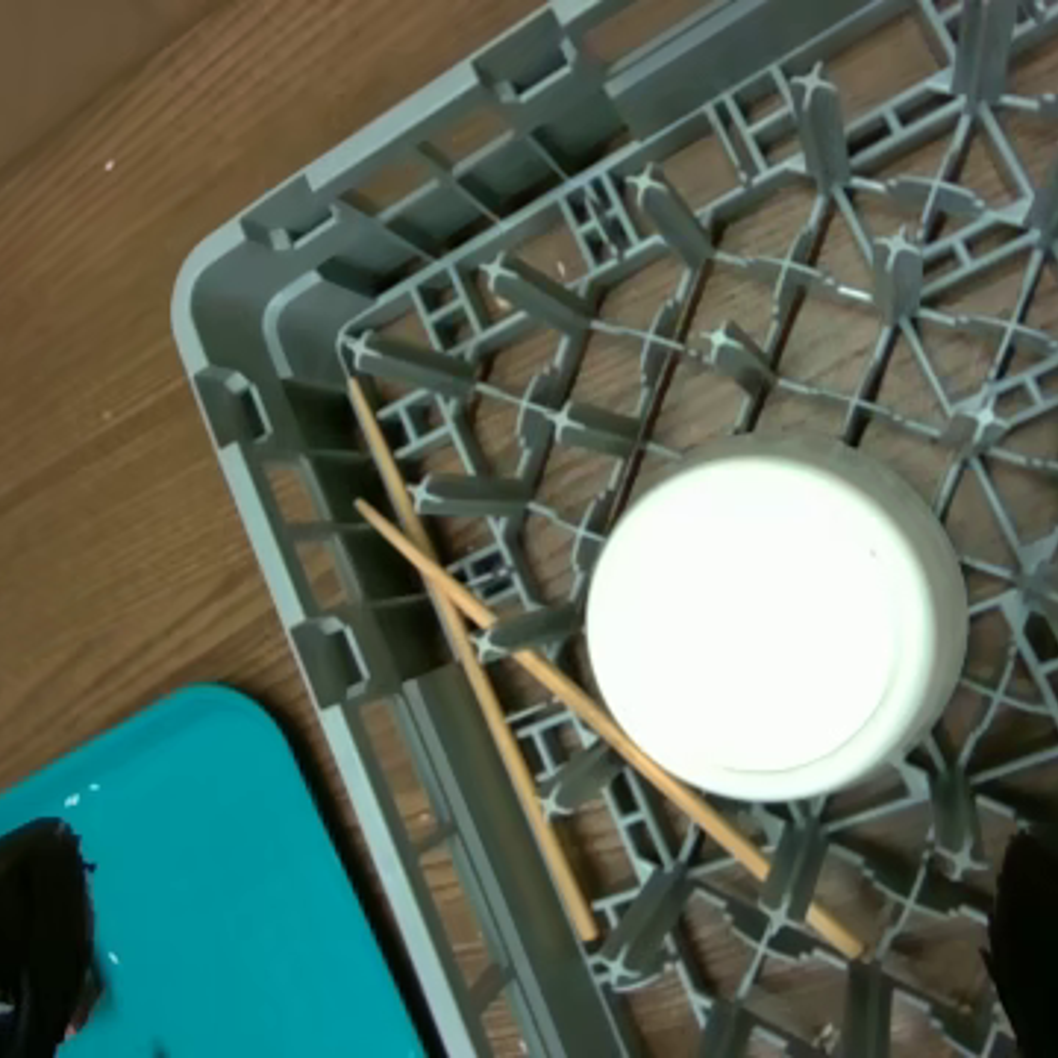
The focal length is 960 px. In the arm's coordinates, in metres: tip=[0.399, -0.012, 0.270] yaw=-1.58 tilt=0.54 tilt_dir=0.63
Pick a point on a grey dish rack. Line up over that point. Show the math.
Grey dish rack: pixel (739, 216)
Going straight down, the gripper lands at: (760, 651)
Offset right in the picture ≈ -0.020 m
Offset up in the picture ≈ 0.151 m
Picture right, in the arm's axes = (cos(yaw), sin(yaw)) = (cos(-1.58), sin(-1.58)) = (-0.009, -1.000)
Picture up, in the arm's axes = (-sin(yaw), cos(yaw)) = (1.000, -0.009)
Move = offset right × picture right + offset up × picture up = -0.020 × (-0.009, -1.000) + 0.151 × (1.000, -0.009) = (0.151, 0.019) m
Target = tip + move = (0.399, -0.012) + (0.151, 0.019) = (0.550, 0.007) m
Distance to move = √(0.151² + 0.019²) = 0.152 m
Lined up already (within 0.02 m)? 0.152 ≥ 0.02, so no
